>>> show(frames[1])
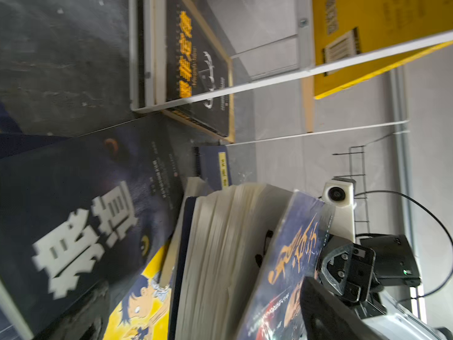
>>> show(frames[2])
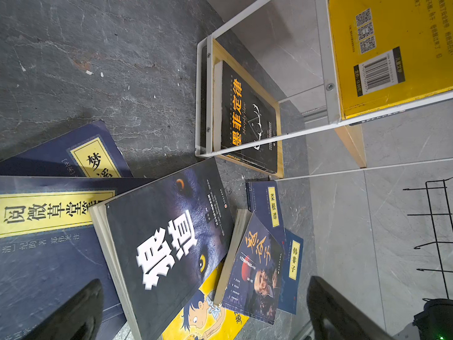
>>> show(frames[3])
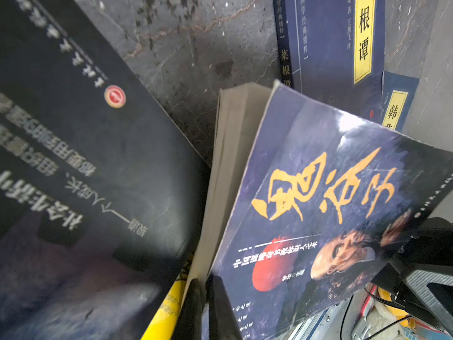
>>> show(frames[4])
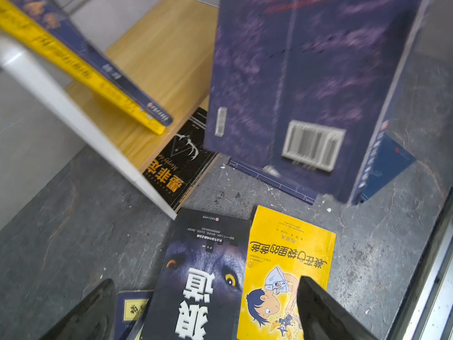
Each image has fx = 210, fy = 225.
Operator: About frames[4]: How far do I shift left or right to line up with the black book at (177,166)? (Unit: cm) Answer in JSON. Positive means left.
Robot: {"left_cm": 5.6}
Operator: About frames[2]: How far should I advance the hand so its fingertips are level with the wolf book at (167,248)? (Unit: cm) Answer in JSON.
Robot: {"value_cm": 11.5}
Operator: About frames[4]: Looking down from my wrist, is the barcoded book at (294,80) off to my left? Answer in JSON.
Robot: {"value": false}
